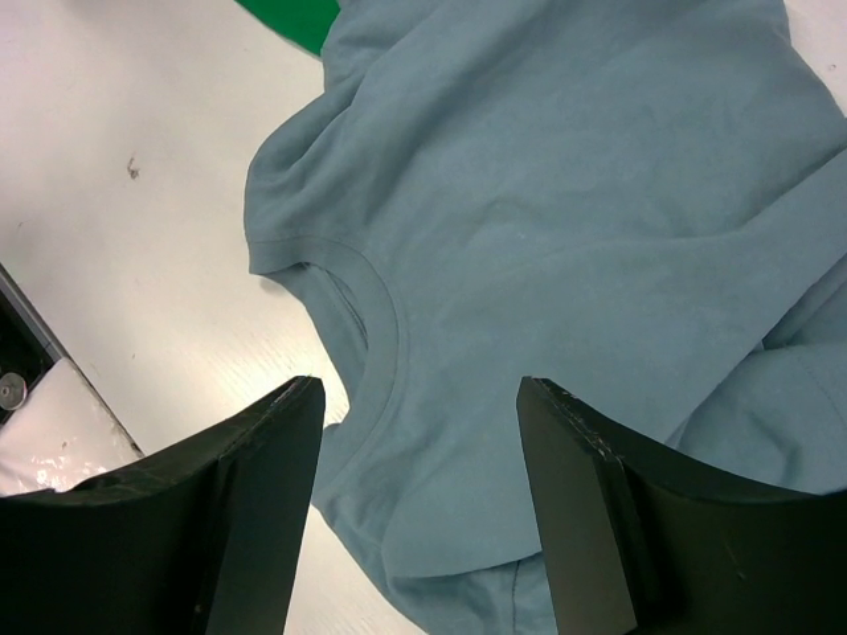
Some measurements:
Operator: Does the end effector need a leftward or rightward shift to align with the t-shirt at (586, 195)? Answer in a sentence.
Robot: Horizontally, the t-shirt at (586, 195) is offset from the gripper to the right.
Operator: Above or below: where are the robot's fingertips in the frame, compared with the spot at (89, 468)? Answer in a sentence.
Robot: In the frame, the robot's fingertips are above the spot at (89, 468).
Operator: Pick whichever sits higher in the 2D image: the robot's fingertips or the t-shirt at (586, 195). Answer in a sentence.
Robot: The t-shirt at (586, 195) is higher in the 2D image.
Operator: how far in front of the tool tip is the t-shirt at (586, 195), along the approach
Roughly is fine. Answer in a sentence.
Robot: Only counting the approach direction, the t-shirt at (586, 195) is forward of the fingertip plane by 15 centimetres.
